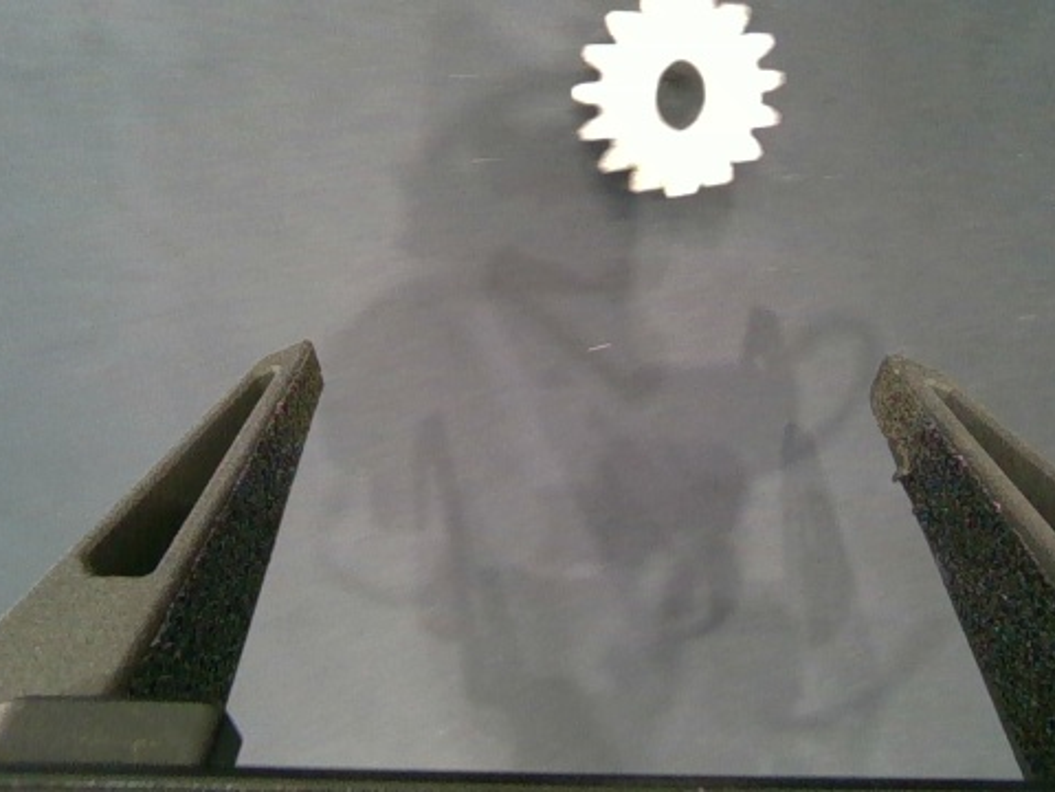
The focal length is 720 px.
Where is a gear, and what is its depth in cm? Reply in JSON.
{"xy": [671, 34], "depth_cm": 15.0}
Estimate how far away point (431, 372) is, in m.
0.198
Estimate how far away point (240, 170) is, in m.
0.179
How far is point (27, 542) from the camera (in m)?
0.210
